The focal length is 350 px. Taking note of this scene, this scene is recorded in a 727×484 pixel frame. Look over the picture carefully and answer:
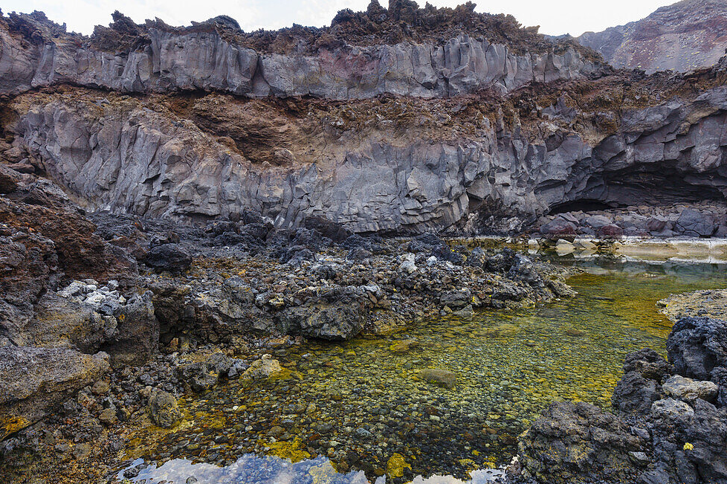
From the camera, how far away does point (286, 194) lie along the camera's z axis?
2466 cm

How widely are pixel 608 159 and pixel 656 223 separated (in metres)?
6.88

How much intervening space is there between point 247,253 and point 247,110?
15183 millimetres

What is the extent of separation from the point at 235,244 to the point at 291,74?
1685cm

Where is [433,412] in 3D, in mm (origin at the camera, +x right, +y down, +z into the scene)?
(991, 2408, 5014)

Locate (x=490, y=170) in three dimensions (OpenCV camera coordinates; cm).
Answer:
(1017, -574, 2774)

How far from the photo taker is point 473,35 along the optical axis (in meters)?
29.4

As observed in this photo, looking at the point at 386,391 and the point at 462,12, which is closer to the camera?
the point at 386,391

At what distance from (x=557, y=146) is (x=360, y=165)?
18.4 m

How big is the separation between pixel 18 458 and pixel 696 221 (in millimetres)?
38484

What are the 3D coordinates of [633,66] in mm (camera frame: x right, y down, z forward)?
(49808, -32435, 63601)

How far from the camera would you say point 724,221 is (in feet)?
90.6

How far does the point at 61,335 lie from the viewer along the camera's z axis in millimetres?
4756

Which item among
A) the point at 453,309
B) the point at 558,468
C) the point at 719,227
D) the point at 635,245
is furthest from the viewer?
the point at 719,227

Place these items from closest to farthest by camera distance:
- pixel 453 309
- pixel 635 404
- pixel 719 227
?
pixel 635 404
pixel 453 309
pixel 719 227

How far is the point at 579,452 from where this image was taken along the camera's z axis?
3.70 m

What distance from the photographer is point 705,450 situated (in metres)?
3.31

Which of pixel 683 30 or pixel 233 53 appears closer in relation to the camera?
pixel 233 53

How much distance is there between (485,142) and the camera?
2729 centimetres

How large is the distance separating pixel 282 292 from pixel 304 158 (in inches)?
746

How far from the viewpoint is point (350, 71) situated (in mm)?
27857

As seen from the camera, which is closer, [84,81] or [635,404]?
[635,404]

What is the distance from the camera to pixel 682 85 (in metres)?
29.5
